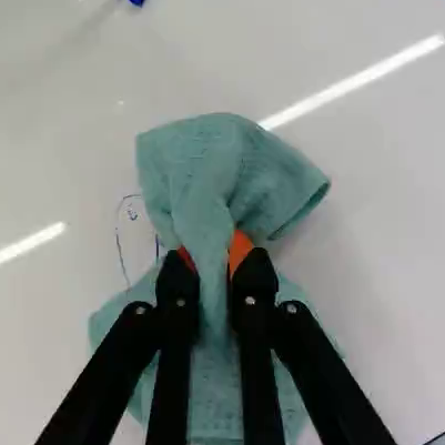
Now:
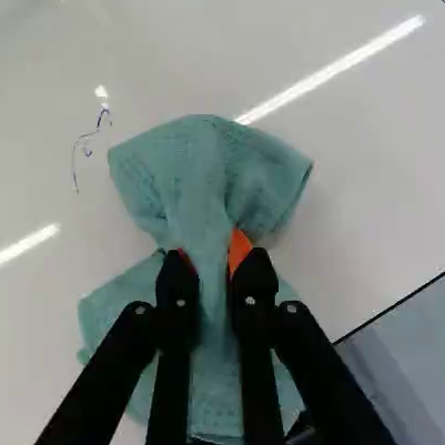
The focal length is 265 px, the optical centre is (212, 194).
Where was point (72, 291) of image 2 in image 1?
hidden
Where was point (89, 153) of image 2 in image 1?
[134, 214]
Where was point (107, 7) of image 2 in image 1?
[156, 52]
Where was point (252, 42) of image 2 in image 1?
[313, 105]
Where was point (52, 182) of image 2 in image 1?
[93, 243]
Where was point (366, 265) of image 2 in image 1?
[435, 370]
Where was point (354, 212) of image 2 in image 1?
[424, 308]
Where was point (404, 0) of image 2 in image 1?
out of view
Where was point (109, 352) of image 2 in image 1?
on the gripper
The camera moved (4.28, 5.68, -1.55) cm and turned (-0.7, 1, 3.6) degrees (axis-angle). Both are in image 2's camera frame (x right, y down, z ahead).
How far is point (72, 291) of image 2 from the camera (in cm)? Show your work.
Match in image 1: hidden, so can't triangulate
Depth by eye: about 21.8 cm
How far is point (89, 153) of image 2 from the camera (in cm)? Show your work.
Match in image 1: (134, 214)
Lens distortion: small
Without the rotation = (134, 214) rotated by (0.7, -1, -3.6) degrees = (130, 216)
Parallax in y = 216 - 153 = 63 px
Pixels from centre = 216 - 194 = 22 px
Depth = (focal length * move down - pixels from centre * move ahead) / parallax = (265 * 5.68 - 22 * (-1.55)) / 63 = (1505.2 - (-34.1)) / 63 = 1539.3 / 63 = 24.4 cm
